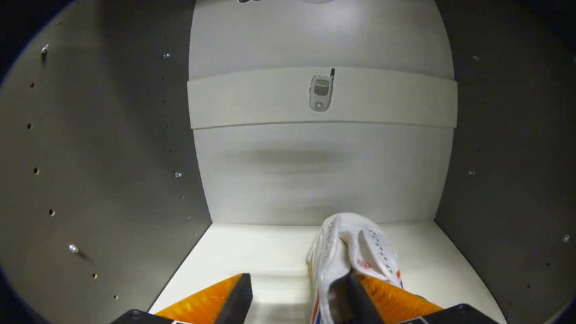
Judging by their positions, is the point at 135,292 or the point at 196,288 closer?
the point at 135,292

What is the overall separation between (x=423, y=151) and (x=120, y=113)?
0.32m

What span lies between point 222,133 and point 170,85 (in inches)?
3.76

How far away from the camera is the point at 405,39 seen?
0.19 m

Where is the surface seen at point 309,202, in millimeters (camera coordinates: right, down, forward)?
(28, 59, 273)

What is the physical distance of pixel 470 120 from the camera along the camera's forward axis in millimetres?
178

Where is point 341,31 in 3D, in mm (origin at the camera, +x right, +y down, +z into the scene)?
(57, -175, 203)

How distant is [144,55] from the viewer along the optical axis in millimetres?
156

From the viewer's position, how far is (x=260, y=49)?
22.2 cm

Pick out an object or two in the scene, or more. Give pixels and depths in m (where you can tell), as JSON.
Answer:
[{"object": "shoe cabinet", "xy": [268, 169], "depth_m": 0.266}, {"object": "white shoe", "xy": [364, 250]}, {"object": "pale horizontal strip", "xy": [387, 102], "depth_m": 0.220}, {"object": "cabinet floor", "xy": [230, 256], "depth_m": 0.223}]

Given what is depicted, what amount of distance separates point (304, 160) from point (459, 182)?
196mm

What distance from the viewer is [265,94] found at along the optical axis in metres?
0.24

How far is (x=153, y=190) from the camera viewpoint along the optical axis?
0.19m

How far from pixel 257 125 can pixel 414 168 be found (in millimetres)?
199

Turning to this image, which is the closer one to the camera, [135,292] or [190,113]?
[135,292]

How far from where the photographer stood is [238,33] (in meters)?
0.22

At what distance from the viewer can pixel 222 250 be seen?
9.28 inches

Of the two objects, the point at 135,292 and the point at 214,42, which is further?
the point at 214,42
